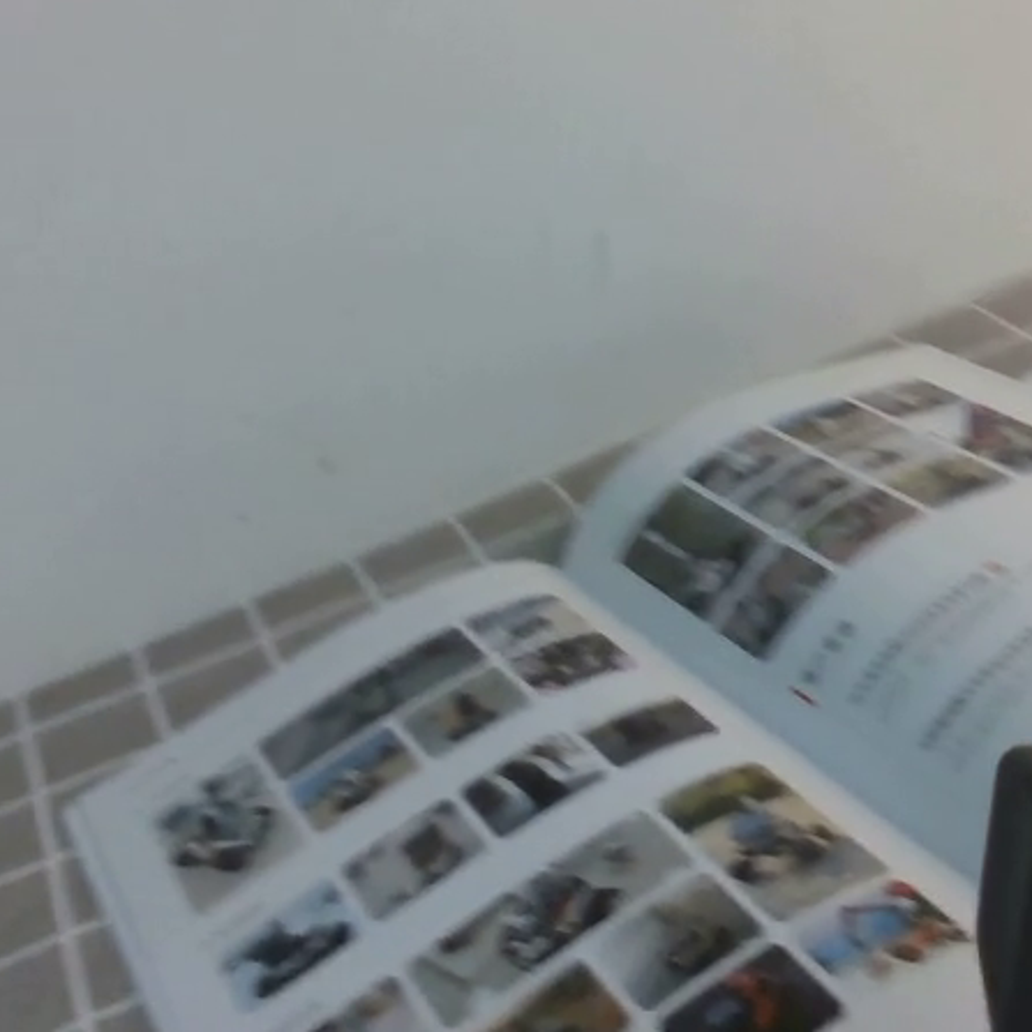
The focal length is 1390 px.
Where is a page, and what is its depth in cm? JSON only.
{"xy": [479, 818], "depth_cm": 43.5}
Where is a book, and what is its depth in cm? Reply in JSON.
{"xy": [663, 779], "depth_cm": 43.4}
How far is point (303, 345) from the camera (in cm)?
55.7
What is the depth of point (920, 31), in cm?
63.1
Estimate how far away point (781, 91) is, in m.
0.611
